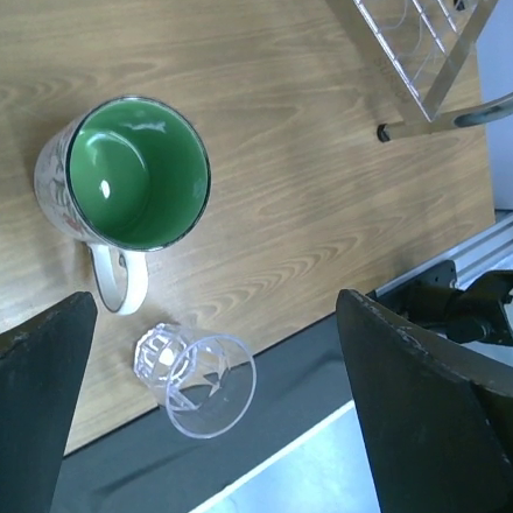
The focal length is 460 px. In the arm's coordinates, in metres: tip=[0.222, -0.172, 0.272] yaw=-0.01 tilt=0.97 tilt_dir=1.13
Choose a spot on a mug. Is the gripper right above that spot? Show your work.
Mug: pixel (135, 171)
Spot straight below the gripper: (50, 254)
Gap right in the image ≈ 0.069 m
Gap up in the image ≈ 0.070 m
Image right, in the arm's axes = (cos(yaw), sin(yaw)) = (cos(-0.01), sin(-0.01)) = (1.000, -0.010)
Image up, in the arm's axes = (-sin(yaw), cos(yaw)) = (0.010, 1.000)
Move = gap right × image right + gap up × image up = 0.069 × (1.000, -0.010) + 0.070 × (0.010, 1.000) = (0.070, 0.069) m
New position = tip + move = (0.222, -0.172) + (0.070, 0.069) = (0.292, -0.103) m
Length of the move = √(0.070² + 0.069²) = 0.098 m
Lined up (within 0.02 m)? 0.098 ≥ 0.02, so no
